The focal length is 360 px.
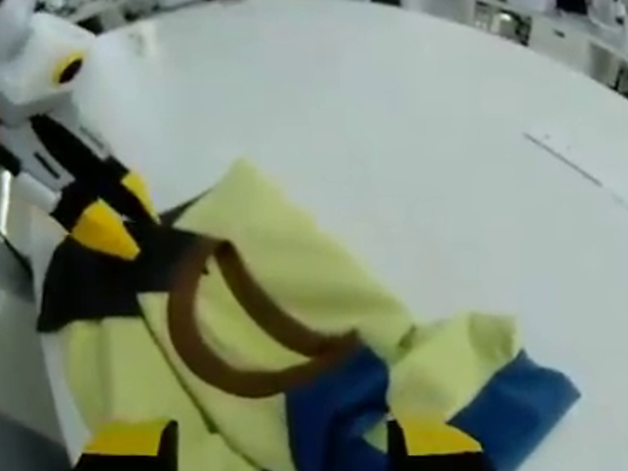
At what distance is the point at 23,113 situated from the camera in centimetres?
17.1

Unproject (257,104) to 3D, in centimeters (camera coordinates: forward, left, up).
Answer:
(47.7, 7.4, 18.1)

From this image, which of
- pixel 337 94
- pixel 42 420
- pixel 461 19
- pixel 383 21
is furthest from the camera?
pixel 461 19

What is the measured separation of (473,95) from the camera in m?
0.508

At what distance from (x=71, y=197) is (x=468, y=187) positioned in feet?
1.098

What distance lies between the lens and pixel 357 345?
0.187 metres

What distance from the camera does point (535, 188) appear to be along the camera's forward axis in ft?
1.103

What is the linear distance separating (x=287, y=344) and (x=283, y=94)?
15.57 inches

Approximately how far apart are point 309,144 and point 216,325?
23.8 cm

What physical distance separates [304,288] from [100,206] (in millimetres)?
147

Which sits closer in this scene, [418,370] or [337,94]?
[418,370]

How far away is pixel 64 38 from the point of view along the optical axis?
0.169 m

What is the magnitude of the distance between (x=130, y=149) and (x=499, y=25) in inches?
182.36

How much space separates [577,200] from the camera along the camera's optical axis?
12.75 inches

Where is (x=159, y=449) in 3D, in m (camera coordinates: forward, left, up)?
(0.077, 0.039, -0.055)

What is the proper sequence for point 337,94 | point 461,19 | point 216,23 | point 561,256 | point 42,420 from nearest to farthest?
point 42,420, point 561,256, point 337,94, point 216,23, point 461,19

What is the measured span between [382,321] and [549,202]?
9.72 inches

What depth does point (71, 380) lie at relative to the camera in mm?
192

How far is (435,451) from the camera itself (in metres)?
0.079

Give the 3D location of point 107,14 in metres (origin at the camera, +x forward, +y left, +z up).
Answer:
(4.212, 3.009, 3.476)

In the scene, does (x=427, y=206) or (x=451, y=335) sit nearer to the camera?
(x=451, y=335)

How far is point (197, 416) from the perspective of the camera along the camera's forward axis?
0.589ft

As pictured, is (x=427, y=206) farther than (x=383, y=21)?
No
